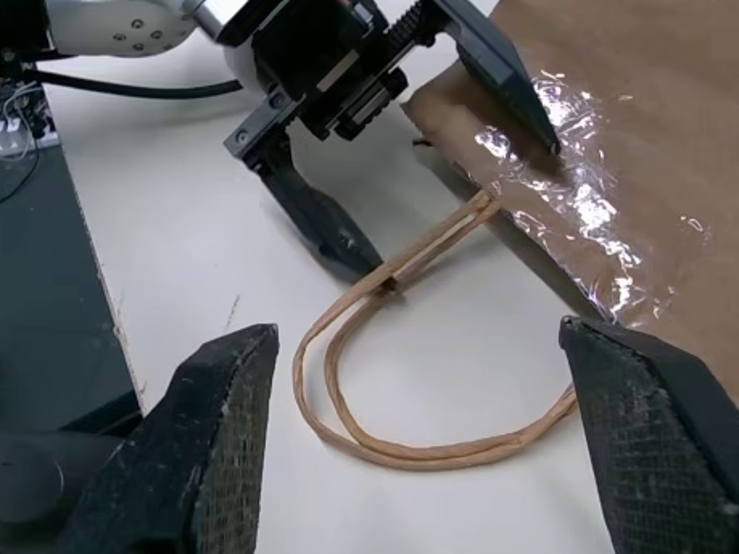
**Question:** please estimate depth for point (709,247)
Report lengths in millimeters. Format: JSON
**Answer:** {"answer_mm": 196}

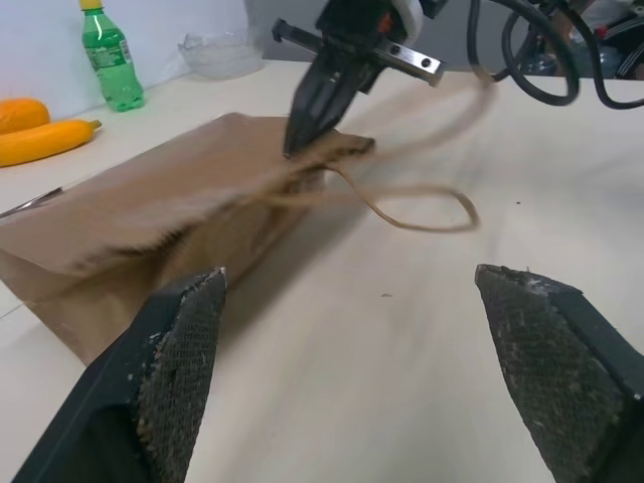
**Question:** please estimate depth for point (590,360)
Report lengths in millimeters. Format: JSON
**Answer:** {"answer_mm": 62}

